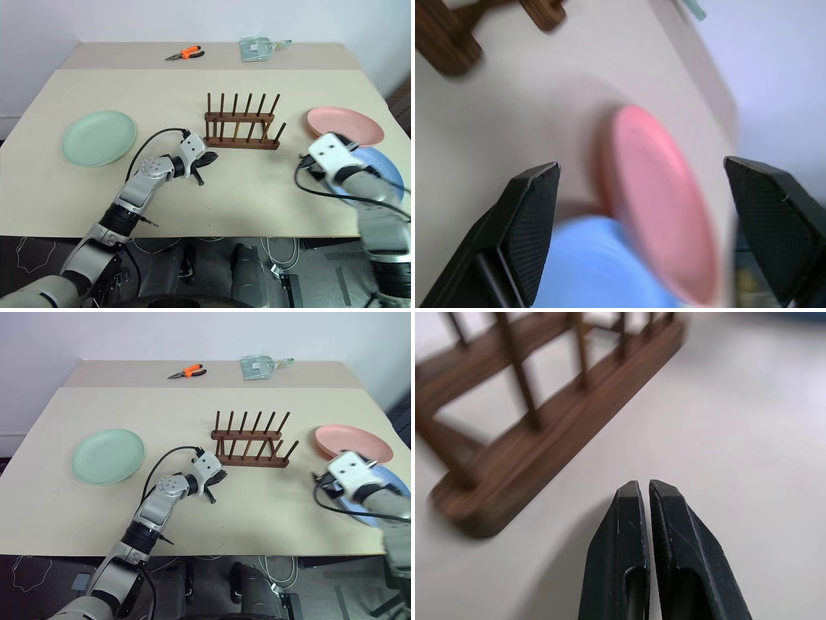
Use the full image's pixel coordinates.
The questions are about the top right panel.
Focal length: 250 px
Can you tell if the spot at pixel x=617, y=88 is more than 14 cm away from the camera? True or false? true
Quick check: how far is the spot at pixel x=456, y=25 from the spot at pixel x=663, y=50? 37.2 cm
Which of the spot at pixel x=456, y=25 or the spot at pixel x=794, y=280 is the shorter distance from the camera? the spot at pixel x=794, y=280
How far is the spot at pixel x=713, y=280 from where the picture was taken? 24.4 cm
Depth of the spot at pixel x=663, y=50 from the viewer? 45.6 cm
